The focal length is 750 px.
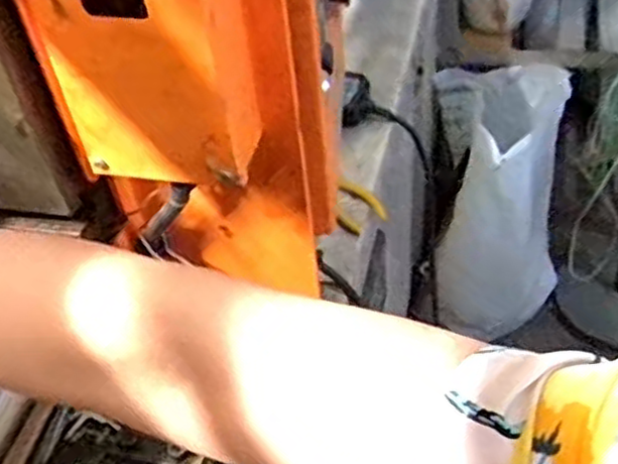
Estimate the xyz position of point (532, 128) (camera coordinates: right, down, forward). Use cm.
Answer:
(47.2, -21.8, 155.4)

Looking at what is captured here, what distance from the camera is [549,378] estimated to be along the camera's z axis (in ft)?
0.903

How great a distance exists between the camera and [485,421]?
0.266 meters

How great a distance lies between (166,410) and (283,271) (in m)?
0.312

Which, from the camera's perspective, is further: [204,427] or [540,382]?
[204,427]

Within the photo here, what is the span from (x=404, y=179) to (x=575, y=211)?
1.824ft

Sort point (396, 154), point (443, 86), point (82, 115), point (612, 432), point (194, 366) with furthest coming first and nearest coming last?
point (443, 86) > point (396, 154) > point (82, 115) > point (194, 366) > point (612, 432)

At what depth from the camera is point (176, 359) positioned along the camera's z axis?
12.69 inches

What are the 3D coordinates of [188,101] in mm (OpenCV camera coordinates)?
(-74, -80, 460)

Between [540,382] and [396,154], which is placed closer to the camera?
[540,382]

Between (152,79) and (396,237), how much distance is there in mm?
1048

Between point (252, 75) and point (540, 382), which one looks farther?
point (252, 75)

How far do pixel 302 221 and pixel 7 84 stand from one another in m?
0.234

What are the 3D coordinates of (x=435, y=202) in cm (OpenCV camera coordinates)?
(26.2, -6.2, 154.1)

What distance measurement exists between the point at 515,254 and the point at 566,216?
0.966 feet

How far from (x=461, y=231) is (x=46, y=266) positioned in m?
1.260

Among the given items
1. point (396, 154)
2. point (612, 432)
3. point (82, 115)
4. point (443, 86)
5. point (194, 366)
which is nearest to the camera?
point (612, 432)

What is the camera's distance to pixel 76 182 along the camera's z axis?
1.799ft

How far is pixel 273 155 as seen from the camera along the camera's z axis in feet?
1.796

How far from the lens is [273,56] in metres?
0.494

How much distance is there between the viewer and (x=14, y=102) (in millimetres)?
492

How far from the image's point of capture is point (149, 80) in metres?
0.455

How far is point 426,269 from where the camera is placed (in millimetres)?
1577
